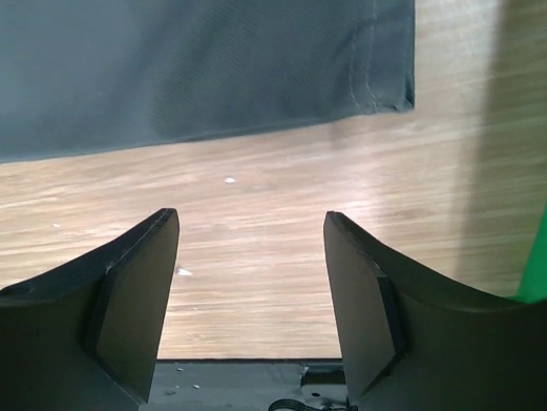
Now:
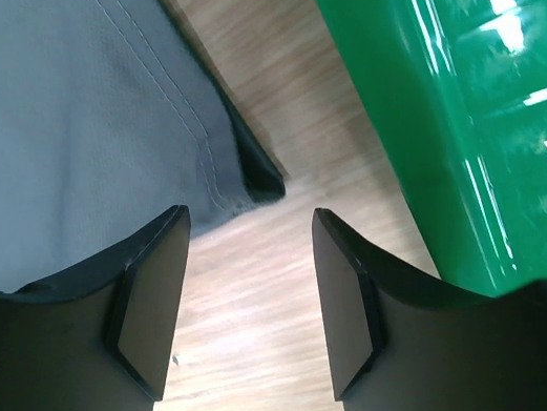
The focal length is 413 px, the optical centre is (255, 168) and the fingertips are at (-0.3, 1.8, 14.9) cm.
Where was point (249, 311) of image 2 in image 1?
[281, 239]
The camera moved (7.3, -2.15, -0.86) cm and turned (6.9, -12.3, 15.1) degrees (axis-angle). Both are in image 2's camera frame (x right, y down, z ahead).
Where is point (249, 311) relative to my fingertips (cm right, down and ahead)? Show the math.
In image 1: (281, 239)
Lens distortion: small
With the camera's turn undone = (281, 239) rotated by (-6.9, 12.3, -15.1) degrees = (400, 273)
Disparity in x = 400 - 249 = 151 px
Pixels from centre = 400 - 255 = 145 px
Depth = (focal length * move right - pixels from centre * move ahead) / disparity = (413 * 7.3 - 145 * (-0.86)) / 151 = (3014.9 - (-124.7)) / 151 = 3139.6 / 151 = 20.8 cm
Right of the camera = (x - centre x) * depth / focal length = (249 - 255) * 20.8 / 413 = -0.3 cm
Down from the camera = (y - centre y) * depth / focal length = (311 - 168) * 20.8 / 413 = 7.2 cm
From the fingertips = (right, down, depth) - fingertips = (-0.3, 7.2, 20.8) - (-0.3, 1.8, 14.9) = (0.0, 5.4, 5.9) cm
If I closed now, would that point be between the fingertips? no
